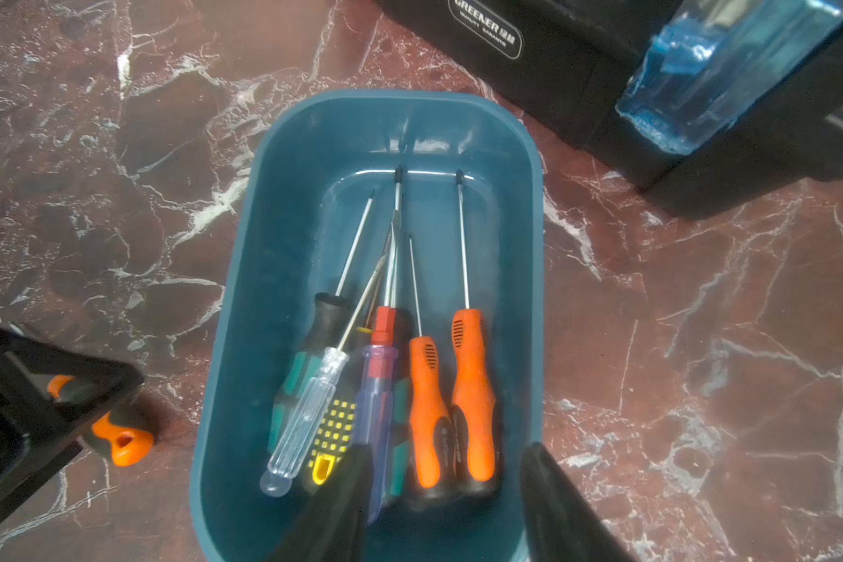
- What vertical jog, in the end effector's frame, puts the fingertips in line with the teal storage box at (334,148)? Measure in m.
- 0.065 metres up
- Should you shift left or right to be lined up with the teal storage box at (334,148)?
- left
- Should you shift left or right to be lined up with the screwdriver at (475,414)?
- right
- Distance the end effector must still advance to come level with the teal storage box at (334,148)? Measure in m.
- 0.170 metres
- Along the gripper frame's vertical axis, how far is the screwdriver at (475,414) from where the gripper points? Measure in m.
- 0.062 metres down
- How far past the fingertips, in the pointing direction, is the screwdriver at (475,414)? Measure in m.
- 0.071 metres
